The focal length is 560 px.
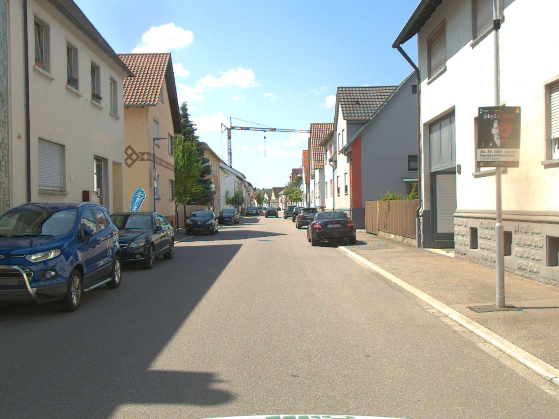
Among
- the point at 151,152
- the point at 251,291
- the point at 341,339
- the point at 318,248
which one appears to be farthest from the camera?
the point at 151,152

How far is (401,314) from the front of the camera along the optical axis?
8.11 metres

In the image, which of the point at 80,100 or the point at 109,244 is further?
the point at 80,100

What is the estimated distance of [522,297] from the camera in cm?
893

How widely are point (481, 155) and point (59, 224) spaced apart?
8.10m

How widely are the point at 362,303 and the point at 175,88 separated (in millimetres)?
28964

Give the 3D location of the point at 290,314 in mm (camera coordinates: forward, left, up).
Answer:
(8178, -163, -1448)

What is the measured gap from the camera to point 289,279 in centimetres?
1217

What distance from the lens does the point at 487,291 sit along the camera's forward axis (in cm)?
955

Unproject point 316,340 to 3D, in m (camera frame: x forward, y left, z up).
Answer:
(6.55, -0.43, -1.46)

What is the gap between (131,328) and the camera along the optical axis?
290 inches

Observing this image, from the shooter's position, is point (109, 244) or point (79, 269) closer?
point (79, 269)

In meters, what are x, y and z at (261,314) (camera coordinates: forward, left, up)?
(8.24, 0.26, -1.46)

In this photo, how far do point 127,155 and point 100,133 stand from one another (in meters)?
8.17

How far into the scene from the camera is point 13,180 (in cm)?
1356

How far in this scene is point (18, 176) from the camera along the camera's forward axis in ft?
45.4

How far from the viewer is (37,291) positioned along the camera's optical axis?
8.13 meters

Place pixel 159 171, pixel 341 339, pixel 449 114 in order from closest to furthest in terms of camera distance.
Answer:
1. pixel 341 339
2. pixel 449 114
3. pixel 159 171

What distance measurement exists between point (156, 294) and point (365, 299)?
12.6 feet

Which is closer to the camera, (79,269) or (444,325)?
(444,325)

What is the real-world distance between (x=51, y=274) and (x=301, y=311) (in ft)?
12.1

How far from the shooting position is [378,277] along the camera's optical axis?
40.6ft

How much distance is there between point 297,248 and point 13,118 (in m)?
10.9
